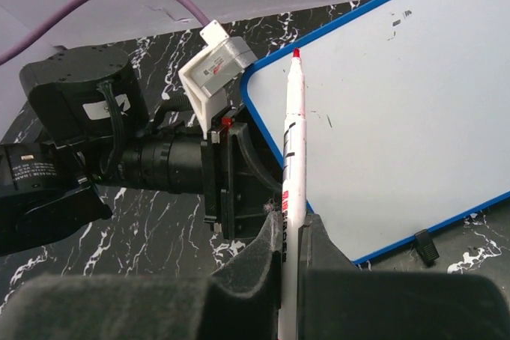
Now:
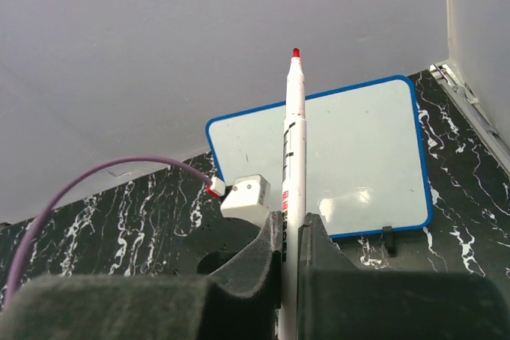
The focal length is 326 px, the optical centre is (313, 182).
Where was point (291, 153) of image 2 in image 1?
moved
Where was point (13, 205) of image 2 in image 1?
[69, 27]
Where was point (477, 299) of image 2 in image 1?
on the gripper
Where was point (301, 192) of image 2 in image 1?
moved
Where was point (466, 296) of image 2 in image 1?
on the gripper
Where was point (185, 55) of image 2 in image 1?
out of view
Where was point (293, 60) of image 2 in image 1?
moved
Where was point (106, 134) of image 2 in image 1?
out of view
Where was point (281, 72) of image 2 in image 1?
out of view
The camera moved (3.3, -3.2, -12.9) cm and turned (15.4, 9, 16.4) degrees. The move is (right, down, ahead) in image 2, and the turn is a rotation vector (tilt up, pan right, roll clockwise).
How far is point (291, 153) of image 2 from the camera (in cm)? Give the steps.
In image 1: it moved, so can't triangulate
Depth by eye ≈ 13.6 cm
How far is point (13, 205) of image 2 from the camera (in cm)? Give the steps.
In image 1: (69, 27)
Lens distortion: small
Corrected for the turn = (69, 27) rotated by (-15.4, -9, -16.4) degrees = (-28, 195)
Parallax in x = -28 - 13 = -41 px
Pixels from centre = -28 - 313 = -341 px
Depth = (focal length * move right - pixels from centre * move ahead) / parallax = (326 * 3.3 - (-341) * (-12.9)) / (-41) = (1075.8 - 4398.9) / (-41) = -3323.1 / (-41) = 81.1 cm
